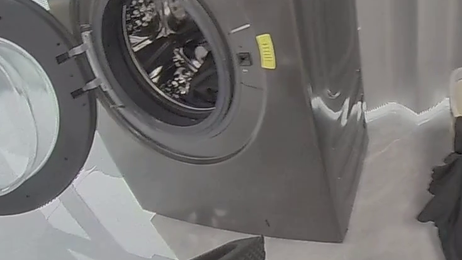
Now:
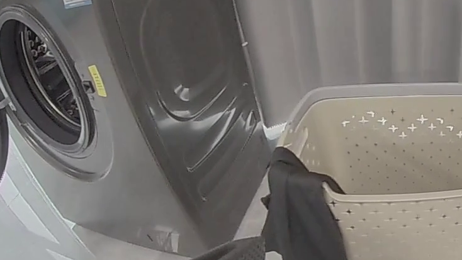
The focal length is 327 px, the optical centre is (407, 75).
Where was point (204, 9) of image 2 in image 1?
out of view
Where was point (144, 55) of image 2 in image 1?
[313, 28]
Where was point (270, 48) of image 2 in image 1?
[367, 35]
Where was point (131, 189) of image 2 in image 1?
[265, 170]
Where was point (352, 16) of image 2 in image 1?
[447, 7]
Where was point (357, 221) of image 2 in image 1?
out of view
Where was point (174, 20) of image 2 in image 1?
out of view
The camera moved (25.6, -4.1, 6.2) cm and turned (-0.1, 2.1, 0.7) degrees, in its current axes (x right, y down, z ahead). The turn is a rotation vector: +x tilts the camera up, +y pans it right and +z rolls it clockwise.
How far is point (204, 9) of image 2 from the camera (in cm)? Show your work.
Match in image 1: out of view, so can't triangulate
Estimated depth ≈ 60.3 cm
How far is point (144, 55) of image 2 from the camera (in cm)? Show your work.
Match in image 1: (313, 28)
Lens distortion: too large to triangulate
Estimated depth ≈ 43.8 cm
